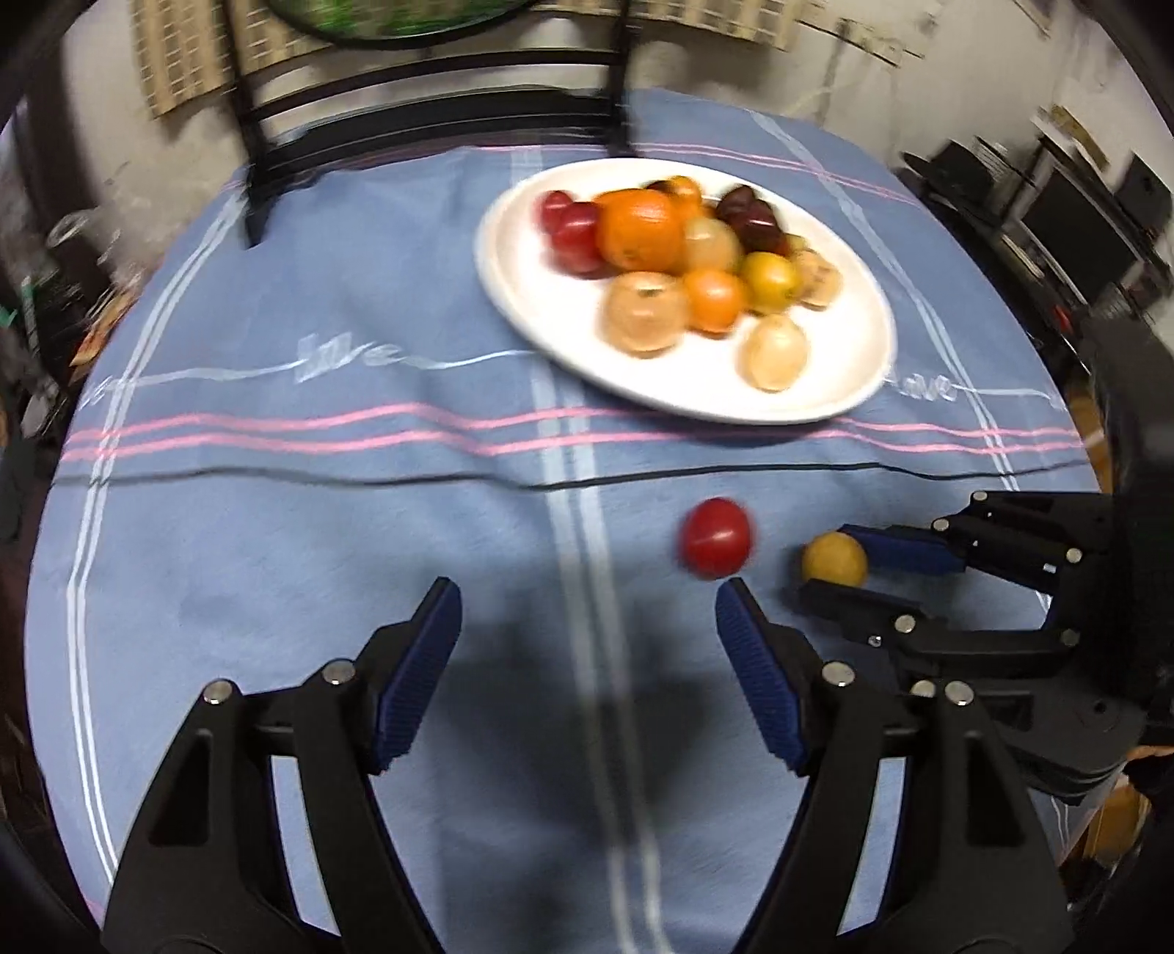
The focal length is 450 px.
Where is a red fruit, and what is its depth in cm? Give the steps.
Pixel: (715, 537)
Edge pixels: (695, 575), (738, 503)
Apparent size = sqrt((738 - 695)^2 + (575 - 503)^2) = 84 px
True size ≈ 3.4 cm
Distance = focal length * true size / apparent size = 450 * 3.4 / 84 = 18.2 cm
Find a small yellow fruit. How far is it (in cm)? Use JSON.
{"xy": [833, 559], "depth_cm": 15.1}
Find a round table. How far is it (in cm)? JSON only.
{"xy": [220, 367], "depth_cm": 20.2}
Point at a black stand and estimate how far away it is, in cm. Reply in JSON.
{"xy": [440, 117], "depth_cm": 29.8}
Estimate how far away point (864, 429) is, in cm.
22.2
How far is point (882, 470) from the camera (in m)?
0.205
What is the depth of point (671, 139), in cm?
36.6
